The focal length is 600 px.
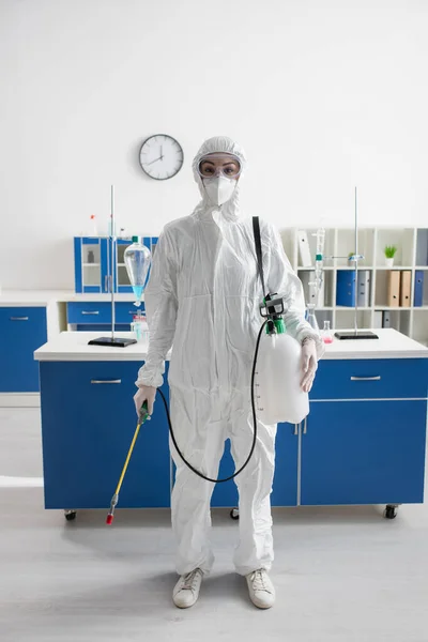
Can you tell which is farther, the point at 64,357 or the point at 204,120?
the point at 204,120

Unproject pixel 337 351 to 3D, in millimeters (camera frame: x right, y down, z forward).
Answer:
(492, 121, 2393)

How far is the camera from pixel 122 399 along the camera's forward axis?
7.91 feet

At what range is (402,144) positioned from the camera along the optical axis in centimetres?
478

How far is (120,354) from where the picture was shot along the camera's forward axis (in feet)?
7.89

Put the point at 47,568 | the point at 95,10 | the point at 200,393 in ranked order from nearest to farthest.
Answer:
the point at 200,393 → the point at 47,568 → the point at 95,10

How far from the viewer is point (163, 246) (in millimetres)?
1893

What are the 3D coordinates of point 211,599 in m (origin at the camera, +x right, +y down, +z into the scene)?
(-0.01, 0.92, 1.98)

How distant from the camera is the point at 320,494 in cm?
246

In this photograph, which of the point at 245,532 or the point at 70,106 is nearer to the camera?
the point at 245,532

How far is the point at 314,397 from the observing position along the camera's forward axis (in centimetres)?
241

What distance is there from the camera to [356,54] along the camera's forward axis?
4.69 m

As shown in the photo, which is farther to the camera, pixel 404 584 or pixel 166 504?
pixel 166 504

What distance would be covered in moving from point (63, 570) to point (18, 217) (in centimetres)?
326

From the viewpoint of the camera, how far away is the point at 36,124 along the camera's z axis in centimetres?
466

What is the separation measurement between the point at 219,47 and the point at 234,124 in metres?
0.59

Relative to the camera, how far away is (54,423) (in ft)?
7.87

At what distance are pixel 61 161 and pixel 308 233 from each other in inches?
79.2

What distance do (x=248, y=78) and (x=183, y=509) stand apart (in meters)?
3.71

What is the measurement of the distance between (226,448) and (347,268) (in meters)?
2.43

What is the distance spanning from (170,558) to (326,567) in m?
0.58

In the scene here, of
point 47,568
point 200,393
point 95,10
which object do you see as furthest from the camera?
point 95,10

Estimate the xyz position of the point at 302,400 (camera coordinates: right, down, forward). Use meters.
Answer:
(0.27, 0.24, 1.83)
